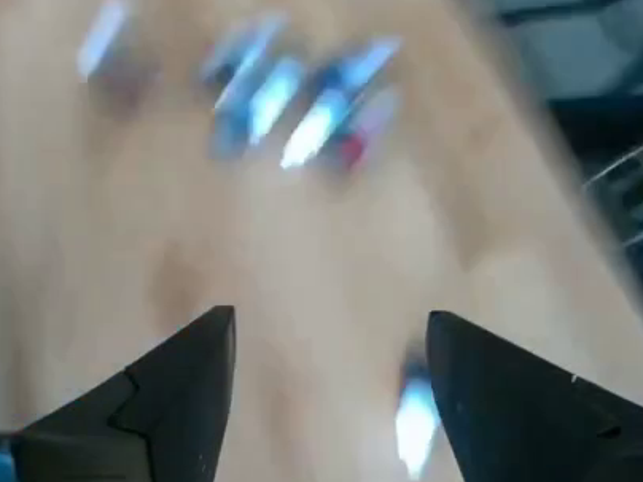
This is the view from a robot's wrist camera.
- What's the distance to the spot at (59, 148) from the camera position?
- 242 millimeters
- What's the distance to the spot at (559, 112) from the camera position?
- 343 millimeters
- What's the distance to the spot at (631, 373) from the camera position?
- 280 millimeters
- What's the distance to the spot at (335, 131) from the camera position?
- 289 millimeters
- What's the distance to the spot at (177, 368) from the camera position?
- 75 millimeters
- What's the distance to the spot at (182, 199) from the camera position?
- 250 millimeters
